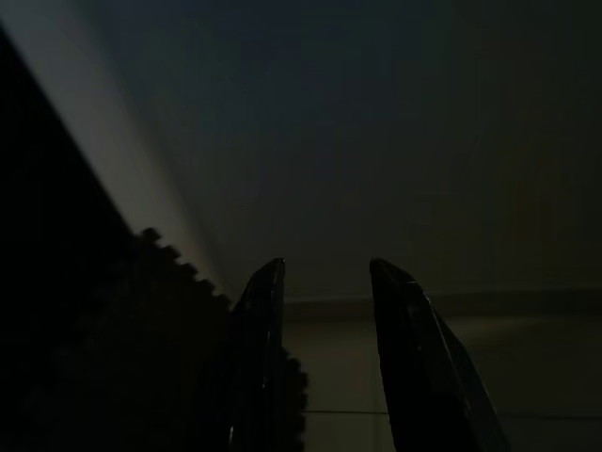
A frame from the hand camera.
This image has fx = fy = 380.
point x=265, y=269 camera distance:
10.6 centimetres
spatial distance point x=265, y=269 to point x=475, y=395:
5.9 centimetres
camera-nearest of point x=527, y=329 and point x=429, y=376:
point x=429, y=376
point x=430, y=350 distance from viewpoint:
7.2 centimetres
point x=389, y=278 distance to camera:
9.4 centimetres
point x=389, y=278 / point x=527, y=329 distance:
96.7 centimetres
lens-to-point x=182, y=206 distance:
83.1 centimetres
point x=475, y=395 depth from viewpoint:
6.6 centimetres
